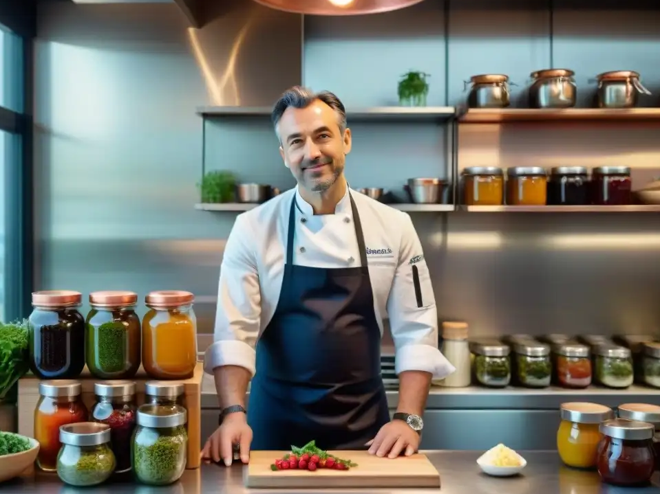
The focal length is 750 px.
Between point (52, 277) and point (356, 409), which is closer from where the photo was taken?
point (356, 409)

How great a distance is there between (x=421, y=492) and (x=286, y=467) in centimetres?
30

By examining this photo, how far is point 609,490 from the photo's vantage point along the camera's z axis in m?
1.62

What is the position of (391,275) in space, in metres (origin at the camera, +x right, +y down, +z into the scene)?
(0.20, 0.09, 2.43)

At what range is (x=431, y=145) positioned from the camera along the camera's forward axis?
4.01 meters

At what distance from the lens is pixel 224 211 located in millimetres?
4067

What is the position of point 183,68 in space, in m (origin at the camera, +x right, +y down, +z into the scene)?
(-0.79, -0.97, 4.06)

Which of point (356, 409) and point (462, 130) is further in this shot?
point (462, 130)

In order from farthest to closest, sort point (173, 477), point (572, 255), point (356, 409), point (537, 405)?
point (572, 255) > point (537, 405) > point (356, 409) > point (173, 477)

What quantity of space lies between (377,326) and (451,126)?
1734 millimetres

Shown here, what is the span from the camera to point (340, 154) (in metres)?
2.21

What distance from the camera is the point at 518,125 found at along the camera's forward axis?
3987 millimetres

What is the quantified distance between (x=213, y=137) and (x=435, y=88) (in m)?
1.22

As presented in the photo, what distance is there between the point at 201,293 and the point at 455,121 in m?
1.63

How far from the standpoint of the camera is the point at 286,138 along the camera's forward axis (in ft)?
7.17

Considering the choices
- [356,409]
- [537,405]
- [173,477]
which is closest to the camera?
[173,477]

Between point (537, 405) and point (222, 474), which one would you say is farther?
point (537, 405)

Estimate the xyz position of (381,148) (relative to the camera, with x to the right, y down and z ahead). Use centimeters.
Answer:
(28, -53, 402)

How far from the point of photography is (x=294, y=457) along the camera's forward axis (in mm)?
1686

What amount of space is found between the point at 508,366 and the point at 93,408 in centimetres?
232

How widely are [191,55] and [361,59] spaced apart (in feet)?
3.02

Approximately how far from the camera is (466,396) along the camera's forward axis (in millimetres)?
3425

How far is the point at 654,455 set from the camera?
5.49 ft
